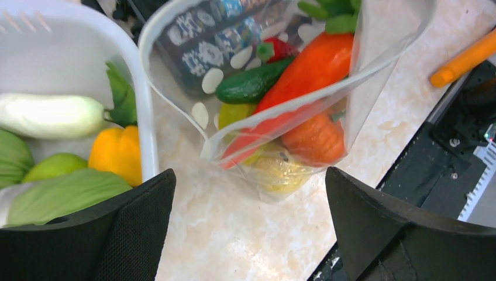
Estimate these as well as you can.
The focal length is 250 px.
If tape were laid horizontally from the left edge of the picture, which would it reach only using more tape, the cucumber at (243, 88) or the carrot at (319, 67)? The carrot.
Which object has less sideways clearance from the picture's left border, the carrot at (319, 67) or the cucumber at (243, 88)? The cucumber.
